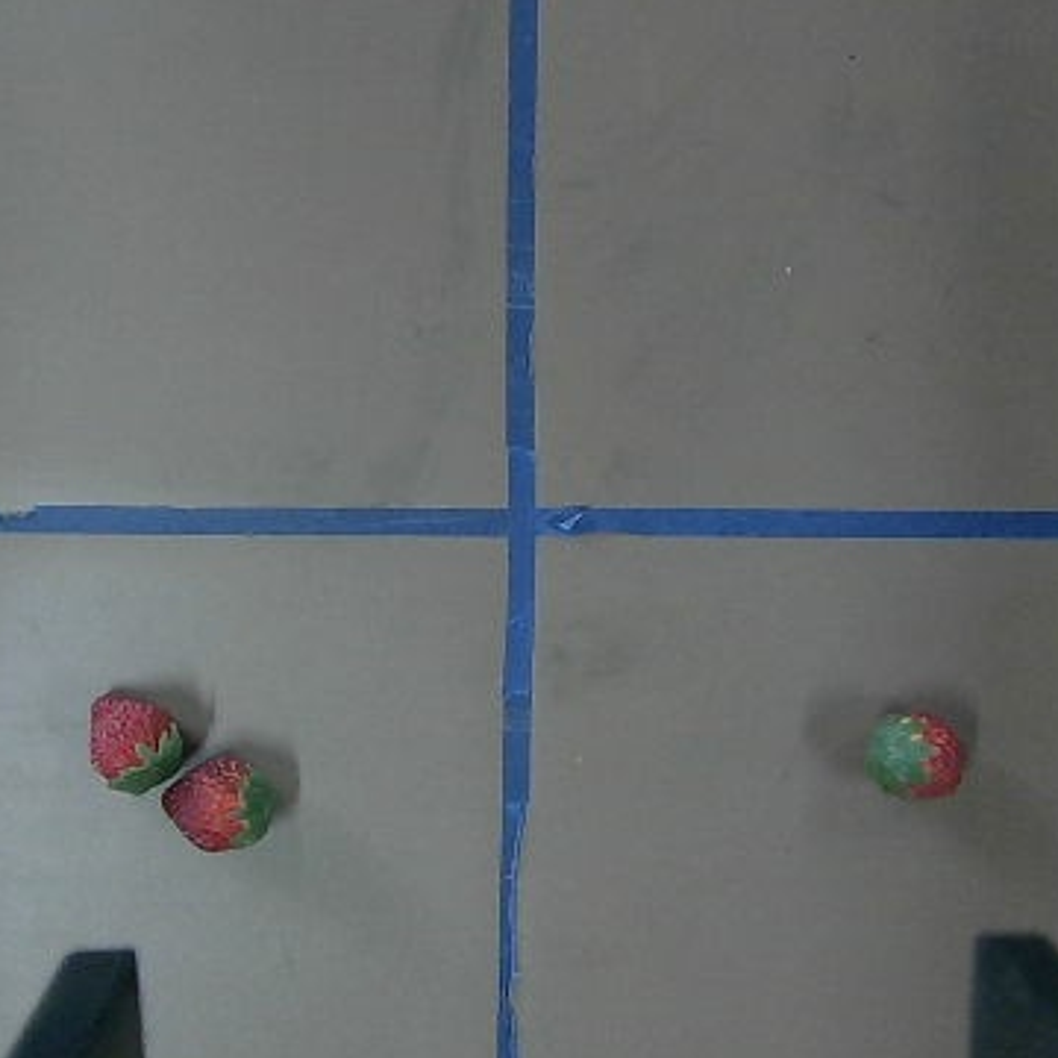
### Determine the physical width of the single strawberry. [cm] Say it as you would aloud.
Three centimetres

